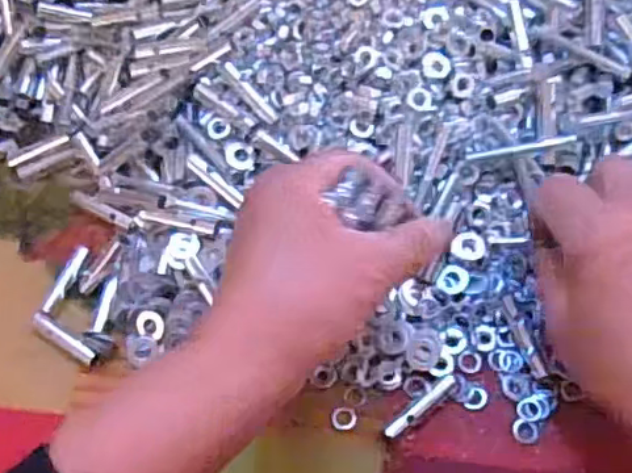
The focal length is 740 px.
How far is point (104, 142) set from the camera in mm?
449

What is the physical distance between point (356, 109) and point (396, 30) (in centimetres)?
5.4

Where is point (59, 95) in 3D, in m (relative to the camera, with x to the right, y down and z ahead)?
(-0.162, -0.089, 0.458)

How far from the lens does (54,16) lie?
457 mm

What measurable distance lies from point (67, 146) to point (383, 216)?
0.754 feet

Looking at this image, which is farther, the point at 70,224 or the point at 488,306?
the point at 70,224

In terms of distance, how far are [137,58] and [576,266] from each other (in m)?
0.28

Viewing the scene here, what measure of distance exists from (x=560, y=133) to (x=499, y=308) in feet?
0.32

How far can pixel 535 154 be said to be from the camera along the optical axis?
40.3cm

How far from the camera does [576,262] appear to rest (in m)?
0.31

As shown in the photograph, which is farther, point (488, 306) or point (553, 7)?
point (553, 7)

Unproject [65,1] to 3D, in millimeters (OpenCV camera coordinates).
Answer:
(-161, -150, 467)

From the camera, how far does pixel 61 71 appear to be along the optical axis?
0.46 metres

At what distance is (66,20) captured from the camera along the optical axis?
0.46 m

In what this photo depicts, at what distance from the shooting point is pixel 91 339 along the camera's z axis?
0.40m

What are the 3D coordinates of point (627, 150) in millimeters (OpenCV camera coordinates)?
(165, -46, 402)

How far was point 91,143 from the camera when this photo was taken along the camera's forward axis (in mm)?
449

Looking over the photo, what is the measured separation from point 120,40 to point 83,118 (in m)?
0.05

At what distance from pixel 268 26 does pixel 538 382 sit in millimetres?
255

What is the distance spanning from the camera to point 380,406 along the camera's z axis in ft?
1.21

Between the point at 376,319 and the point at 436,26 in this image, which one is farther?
the point at 436,26
